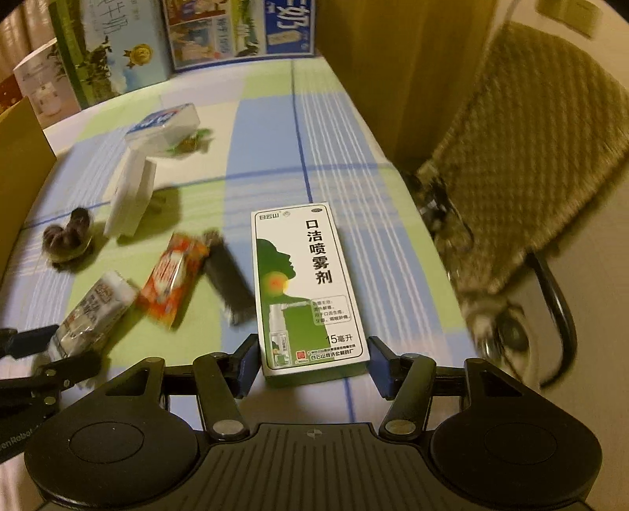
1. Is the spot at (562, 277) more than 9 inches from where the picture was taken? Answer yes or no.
yes
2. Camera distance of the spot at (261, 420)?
6.2 inches
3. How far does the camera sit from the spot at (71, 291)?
7.8 inches
